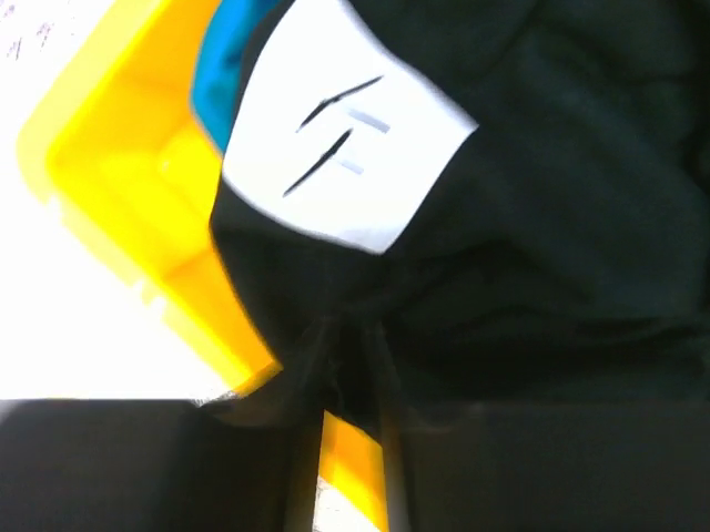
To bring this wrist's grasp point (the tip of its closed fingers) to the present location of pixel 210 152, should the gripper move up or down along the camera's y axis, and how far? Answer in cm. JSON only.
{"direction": "up", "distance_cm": 7.0}

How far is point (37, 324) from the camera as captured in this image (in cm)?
22.7

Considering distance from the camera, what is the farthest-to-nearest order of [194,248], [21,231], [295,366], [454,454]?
[21,231] → [194,248] → [295,366] → [454,454]

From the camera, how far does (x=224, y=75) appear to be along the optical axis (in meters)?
0.125

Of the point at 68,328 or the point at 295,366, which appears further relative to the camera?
the point at 68,328

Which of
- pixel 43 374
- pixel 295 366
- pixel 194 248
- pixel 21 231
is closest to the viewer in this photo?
pixel 295 366

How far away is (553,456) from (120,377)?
249 mm

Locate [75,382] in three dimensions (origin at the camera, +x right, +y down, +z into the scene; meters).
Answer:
(-0.153, 0.061, 0.236)

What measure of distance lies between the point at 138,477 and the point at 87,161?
148 mm

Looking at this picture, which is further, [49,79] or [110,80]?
[49,79]

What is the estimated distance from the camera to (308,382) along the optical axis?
0.093 metres

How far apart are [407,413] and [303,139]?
2.42 inches

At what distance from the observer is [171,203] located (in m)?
0.177

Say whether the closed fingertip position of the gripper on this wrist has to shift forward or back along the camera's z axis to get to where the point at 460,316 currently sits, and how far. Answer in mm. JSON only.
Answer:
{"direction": "back", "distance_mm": 31}

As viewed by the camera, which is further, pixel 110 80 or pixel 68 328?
pixel 68 328

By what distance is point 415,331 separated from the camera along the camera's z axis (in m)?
0.119

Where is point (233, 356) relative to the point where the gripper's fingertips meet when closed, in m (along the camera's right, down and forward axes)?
(-0.041, 0.010, 0.001)

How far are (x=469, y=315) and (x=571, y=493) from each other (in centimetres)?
8.9

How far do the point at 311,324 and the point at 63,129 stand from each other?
3.80 inches

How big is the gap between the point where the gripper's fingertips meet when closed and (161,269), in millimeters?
68

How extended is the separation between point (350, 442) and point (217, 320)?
6.8 cm

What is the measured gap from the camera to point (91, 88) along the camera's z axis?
127 mm

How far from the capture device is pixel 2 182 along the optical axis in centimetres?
20.6

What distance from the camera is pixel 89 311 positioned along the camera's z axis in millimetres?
222

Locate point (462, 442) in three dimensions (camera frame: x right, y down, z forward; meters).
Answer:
(0.011, 0.017, 0.043)

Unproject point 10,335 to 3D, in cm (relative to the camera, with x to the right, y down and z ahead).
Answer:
(-18.5, 3.4, 23.1)

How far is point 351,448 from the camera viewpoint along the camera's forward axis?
0.542 ft
